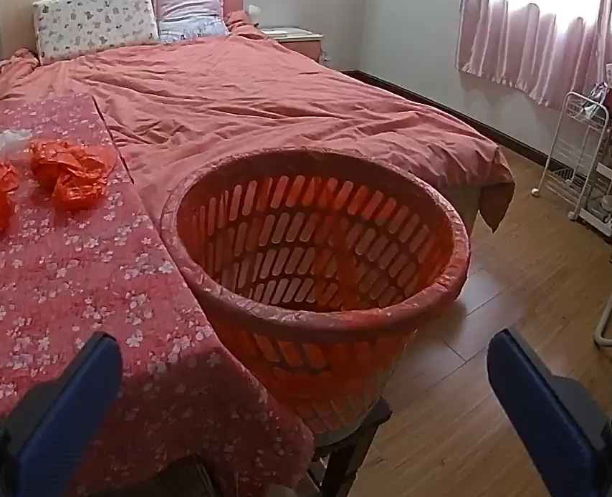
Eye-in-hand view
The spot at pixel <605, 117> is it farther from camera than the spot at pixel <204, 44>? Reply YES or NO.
NO
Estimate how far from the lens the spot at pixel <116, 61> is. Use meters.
1.79
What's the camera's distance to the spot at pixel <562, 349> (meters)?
1.19
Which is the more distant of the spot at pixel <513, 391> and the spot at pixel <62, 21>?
spot at pixel <62, 21>
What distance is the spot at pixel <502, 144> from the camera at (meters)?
2.50
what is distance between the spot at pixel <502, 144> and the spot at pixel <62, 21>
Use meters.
2.64
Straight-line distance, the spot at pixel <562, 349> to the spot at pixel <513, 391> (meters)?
1.37
